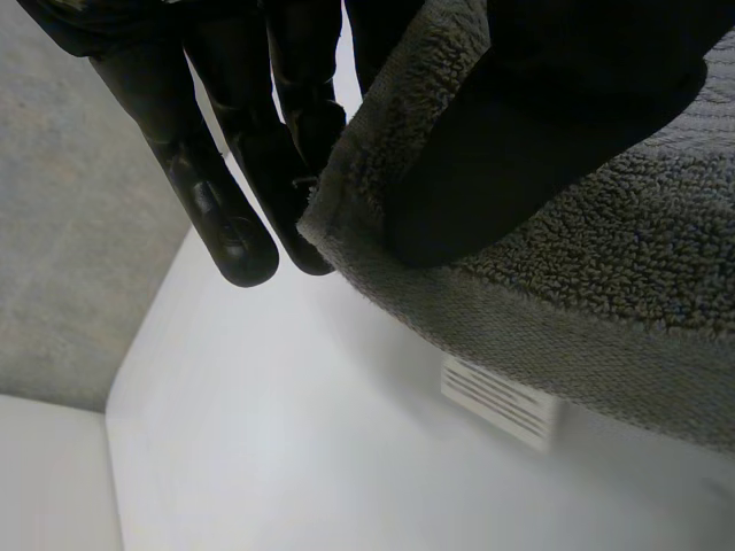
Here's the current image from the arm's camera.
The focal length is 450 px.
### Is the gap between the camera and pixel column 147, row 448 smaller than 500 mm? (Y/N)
Y

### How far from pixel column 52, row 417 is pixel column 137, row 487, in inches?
About 7.4 in apart.

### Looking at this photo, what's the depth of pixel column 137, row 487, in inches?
Close to 15.5 in.

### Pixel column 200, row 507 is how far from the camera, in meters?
About 0.306 m.

